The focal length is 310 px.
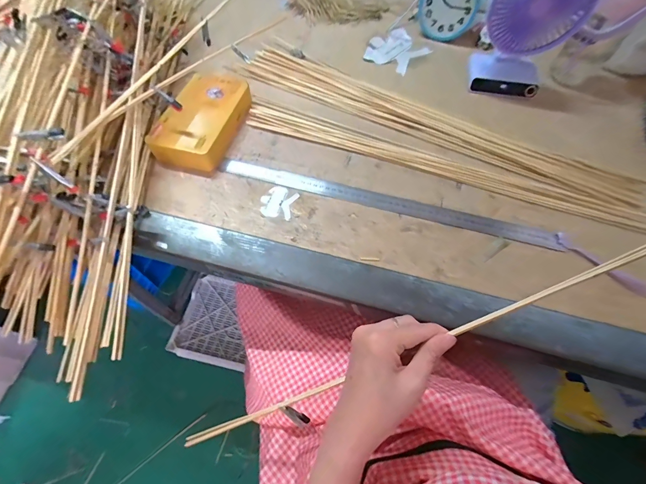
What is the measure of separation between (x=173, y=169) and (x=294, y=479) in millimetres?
488

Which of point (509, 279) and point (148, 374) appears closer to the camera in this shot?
point (509, 279)

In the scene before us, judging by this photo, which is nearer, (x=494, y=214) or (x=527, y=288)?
(x=527, y=288)

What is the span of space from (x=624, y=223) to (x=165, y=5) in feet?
2.967

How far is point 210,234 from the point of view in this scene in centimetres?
43.8

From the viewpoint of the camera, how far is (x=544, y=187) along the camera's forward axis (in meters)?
0.492

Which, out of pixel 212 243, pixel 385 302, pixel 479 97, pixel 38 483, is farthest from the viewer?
pixel 38 483

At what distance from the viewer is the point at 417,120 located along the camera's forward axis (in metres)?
0.553

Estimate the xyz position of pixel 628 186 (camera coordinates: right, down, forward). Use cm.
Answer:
(49.4, -9.0, 50.6)

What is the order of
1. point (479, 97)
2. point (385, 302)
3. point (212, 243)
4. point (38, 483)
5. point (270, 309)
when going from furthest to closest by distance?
point (38, 483) > point (479, 97) > point (270, 309) > point (212, 243) > point (385, 302)

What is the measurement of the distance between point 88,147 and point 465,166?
21.64 inches

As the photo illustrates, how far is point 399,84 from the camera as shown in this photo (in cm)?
62.3

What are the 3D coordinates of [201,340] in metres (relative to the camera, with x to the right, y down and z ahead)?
(-0.362, 0.296, 0.937)

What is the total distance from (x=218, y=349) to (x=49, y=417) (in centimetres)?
48.1

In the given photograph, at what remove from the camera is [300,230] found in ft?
1.469

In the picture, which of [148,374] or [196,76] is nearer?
[196,76]

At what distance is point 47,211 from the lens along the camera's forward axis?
1.262 ft

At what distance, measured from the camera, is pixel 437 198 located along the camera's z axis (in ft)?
1.595

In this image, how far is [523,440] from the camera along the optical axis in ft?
1.312

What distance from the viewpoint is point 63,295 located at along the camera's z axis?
0.359 m

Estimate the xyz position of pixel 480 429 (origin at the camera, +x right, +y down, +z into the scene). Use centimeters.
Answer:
(18.8, 22.4, 37.4)

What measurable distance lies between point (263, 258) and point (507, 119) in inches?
22.31
